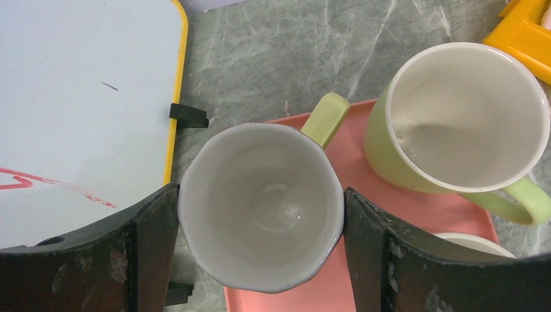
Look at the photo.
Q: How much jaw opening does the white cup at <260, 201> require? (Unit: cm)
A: 7.5 cm
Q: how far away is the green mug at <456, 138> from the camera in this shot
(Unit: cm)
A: 20.1 cm
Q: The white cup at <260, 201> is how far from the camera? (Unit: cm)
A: 16.3 cm
